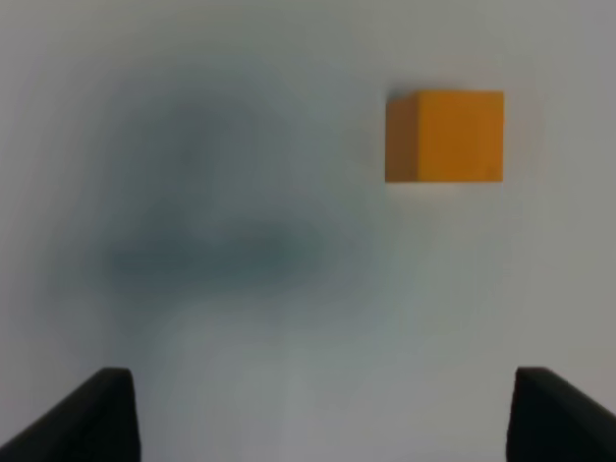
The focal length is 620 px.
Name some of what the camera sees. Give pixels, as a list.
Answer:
- orange cube [446, 135]

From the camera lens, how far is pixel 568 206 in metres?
0.241

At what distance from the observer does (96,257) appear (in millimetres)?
203

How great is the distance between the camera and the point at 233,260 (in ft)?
0.697

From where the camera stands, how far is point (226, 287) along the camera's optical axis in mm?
211

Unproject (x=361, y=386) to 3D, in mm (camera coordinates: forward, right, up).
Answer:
(217, 19, -54)

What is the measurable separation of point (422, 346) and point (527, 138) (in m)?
0.090

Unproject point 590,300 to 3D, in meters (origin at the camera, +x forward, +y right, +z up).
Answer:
(0.239, 0.108, -0.027)

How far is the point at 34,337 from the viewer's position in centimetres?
19.6

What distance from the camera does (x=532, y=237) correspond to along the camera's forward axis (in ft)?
0.776

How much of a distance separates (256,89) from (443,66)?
72 mm

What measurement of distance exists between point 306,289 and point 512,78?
11.5 cm

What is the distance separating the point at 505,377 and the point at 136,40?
0.583 feet

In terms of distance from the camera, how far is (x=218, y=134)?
215 mm

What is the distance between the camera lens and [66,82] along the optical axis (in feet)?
0.677
